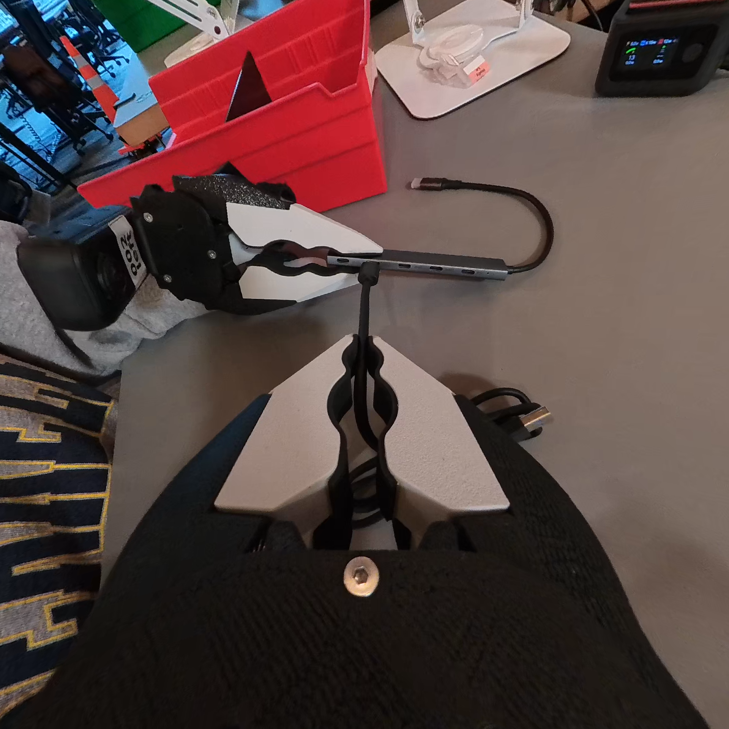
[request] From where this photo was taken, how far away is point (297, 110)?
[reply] About 23.0 centimeters.
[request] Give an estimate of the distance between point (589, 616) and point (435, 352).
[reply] About 17.0 centimeters.
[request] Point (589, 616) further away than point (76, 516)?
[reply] No.
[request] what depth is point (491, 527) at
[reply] About 6.1 centimeters.
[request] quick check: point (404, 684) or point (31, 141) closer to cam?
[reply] Point (404, 684).
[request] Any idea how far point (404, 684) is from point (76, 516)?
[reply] About 30.1 centimeters.
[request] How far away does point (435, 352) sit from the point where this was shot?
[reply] About 21.2 centimeters.
